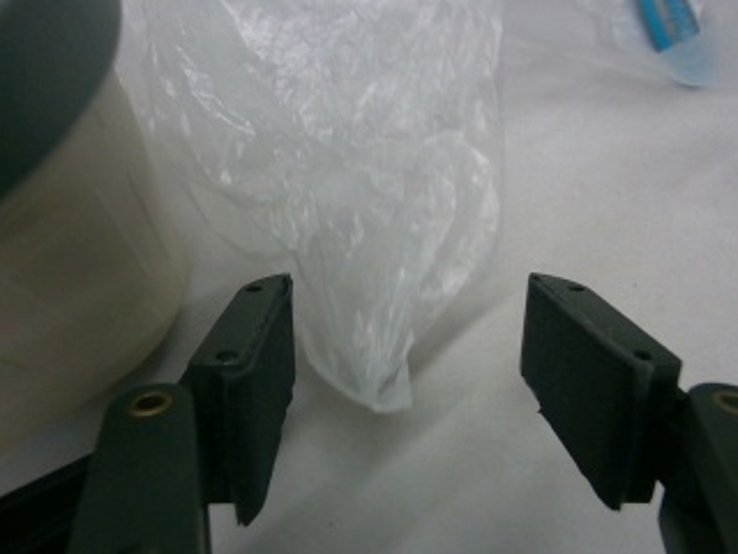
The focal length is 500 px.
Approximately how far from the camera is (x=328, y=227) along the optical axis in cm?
12.2

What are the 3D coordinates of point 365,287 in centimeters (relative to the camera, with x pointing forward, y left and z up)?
(11.3, 0.1, -0.2)

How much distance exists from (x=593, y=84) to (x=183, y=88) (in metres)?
0.134

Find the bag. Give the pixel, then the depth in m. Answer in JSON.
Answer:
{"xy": [363, 231], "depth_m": 0.122}

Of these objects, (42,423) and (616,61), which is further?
(616,61)

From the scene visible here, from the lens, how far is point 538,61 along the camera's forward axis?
0.171m

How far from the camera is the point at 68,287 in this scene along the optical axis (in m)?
0.077

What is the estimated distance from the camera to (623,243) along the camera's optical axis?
0.473ft

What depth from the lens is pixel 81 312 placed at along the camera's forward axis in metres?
0.085

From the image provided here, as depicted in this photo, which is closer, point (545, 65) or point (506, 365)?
point (506, 365)

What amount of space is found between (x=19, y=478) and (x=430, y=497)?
0.087m

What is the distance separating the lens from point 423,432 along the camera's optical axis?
118mm

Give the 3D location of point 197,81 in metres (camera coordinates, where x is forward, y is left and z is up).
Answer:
(0.151, 0.052, 0.059)

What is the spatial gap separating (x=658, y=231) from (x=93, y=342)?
150 millimetres

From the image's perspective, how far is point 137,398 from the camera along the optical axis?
6.7 cm

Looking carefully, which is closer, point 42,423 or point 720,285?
point 42,423

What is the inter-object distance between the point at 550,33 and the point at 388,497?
0.162 m

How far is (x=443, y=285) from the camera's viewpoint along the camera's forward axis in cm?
13.2
